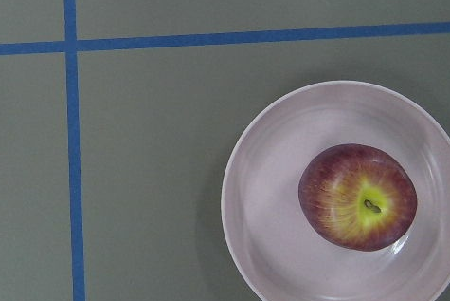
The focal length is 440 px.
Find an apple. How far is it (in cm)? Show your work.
Location: (356, 192)
Opposite edges: (320, 234), (394, 160)
Apparent size = sqrt((394 - 320)^2 + (234 - 160)^2) = 105 px
Physical size ≈ 7.5 cm
Depth = focal length * physical size / apparent size = 440 * 7.5 / 105 = 31.4 cm
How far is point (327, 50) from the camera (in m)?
0.39
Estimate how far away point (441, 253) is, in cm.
35.8
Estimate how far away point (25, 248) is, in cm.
37.7
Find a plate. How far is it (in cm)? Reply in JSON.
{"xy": [331, 289], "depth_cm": 36.7}
